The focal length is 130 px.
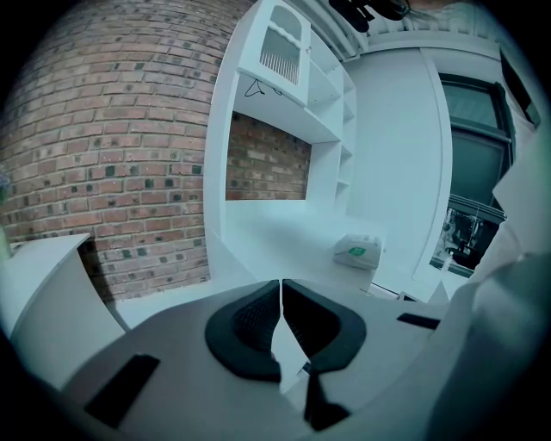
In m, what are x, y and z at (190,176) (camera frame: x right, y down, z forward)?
(-0.380, -0.189, 0.495)

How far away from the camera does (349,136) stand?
843mm

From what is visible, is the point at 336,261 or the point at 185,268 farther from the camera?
the point at 185,268

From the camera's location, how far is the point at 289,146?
0.820 meters

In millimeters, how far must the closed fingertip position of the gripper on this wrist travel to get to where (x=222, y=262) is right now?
338

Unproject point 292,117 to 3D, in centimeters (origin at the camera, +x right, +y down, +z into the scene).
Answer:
(7.0, -47.8, 51.8)

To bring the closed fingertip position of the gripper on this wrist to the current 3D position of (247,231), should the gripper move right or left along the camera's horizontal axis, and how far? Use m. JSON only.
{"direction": "left", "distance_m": 0.113}

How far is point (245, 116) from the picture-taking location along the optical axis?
56.7cm

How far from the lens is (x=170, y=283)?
0.525 meters

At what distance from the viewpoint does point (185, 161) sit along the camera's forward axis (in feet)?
1.514

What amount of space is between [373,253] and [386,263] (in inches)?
43.89

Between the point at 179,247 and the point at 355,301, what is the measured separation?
70.1 centimetres

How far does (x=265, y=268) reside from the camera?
10.08 inches

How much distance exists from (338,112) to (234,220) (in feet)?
2.953

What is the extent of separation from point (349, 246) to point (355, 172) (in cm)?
106.4

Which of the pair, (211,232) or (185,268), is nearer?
(211,232)

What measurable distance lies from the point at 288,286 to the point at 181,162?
2.034 ft

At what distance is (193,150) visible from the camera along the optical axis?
46.8 cm

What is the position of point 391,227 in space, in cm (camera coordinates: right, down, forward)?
(99.5, 7.5, 92.2)

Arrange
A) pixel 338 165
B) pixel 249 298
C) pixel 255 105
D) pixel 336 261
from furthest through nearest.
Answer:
pixel 338 165 → pixel 255 105 → pixel 336 261 → pixel 249 298

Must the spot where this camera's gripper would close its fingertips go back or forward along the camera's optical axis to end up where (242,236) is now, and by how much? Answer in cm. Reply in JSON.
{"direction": "forward", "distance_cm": 29.5}

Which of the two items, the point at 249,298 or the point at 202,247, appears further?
the point at 202,247

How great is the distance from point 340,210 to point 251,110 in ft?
3.022

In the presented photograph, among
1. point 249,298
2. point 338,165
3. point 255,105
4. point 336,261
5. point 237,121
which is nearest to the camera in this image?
point 249,298

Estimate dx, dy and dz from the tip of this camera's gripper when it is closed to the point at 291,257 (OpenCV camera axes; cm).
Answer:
(2.6, 4.0, 19.3)

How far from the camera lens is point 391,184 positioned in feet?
2.886

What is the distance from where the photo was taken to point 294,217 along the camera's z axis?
28.98 inches
